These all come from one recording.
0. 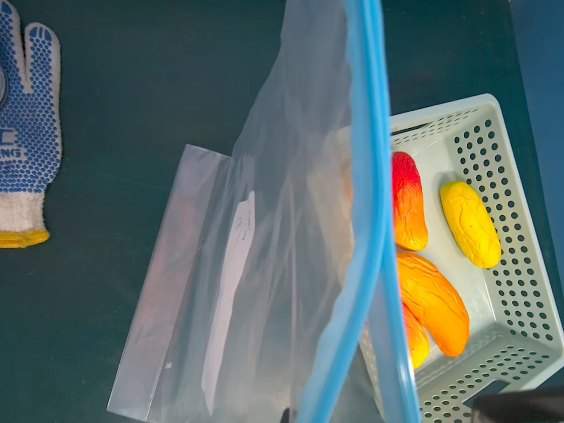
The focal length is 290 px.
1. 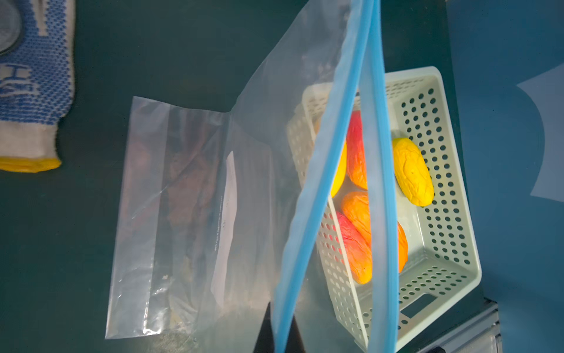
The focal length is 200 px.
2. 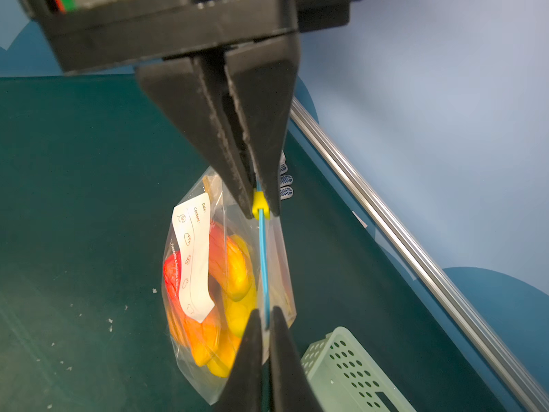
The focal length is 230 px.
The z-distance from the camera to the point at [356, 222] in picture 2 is 591mm.
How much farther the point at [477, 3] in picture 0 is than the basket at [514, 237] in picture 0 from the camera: 131mm.
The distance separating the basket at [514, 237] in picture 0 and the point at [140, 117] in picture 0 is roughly 457mm.
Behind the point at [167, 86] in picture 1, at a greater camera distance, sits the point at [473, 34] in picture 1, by 162mm.
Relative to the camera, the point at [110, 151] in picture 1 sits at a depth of 224mm.
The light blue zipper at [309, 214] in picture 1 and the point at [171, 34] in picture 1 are 298mm apart.
